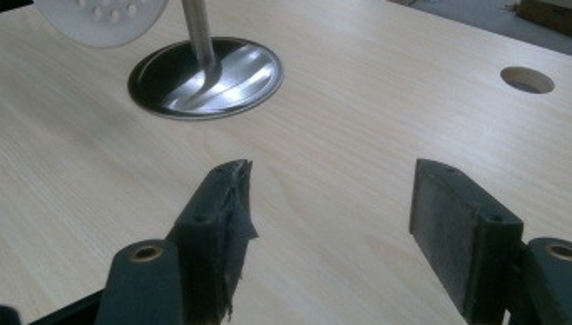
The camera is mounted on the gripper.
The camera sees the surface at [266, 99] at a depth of 12.8 inches.
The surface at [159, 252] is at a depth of 2.7 inches.
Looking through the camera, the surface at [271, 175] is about 10.3 inches away.
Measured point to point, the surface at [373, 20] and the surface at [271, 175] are 11.1 inches apart.
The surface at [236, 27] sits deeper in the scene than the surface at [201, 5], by 4.7 inches.
